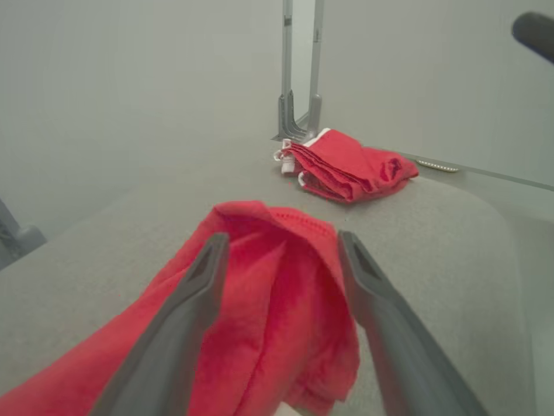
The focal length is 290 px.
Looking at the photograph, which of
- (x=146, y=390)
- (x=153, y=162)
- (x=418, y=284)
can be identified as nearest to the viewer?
(x=146, y=390)

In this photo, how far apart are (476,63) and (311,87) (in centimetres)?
53.7

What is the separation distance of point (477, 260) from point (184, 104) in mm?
736

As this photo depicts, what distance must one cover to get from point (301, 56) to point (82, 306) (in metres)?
1.21

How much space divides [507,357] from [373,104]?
938mm

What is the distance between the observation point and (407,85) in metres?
0.92

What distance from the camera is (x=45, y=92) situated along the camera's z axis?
506mm

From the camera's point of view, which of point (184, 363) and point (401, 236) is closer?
point (184, 363)

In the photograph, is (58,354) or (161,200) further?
(161,200)

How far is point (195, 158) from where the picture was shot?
48.5 cm

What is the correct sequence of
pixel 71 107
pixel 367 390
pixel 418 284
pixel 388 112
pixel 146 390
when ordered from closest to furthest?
pixel 146 390
pixel 367 390
pixel 418 284
pixel 71 107
pixel 388 112

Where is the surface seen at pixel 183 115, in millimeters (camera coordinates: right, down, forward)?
(-245, -244, 783)

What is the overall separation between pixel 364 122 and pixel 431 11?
14.63 inches

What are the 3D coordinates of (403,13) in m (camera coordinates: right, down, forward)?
(0.369, -0.567, 0.830)

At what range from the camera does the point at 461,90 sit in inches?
33.13

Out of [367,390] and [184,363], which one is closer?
[184,363]

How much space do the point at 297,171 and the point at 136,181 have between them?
0.49 metres

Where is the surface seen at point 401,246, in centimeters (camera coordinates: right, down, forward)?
(13.6, 4.1, 30.4)

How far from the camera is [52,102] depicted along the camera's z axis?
0.52 meters

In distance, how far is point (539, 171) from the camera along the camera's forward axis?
0.82 m

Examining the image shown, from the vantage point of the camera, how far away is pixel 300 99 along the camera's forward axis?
128.9 cm

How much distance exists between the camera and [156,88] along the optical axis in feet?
2.26

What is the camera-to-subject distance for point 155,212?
35.9 cm
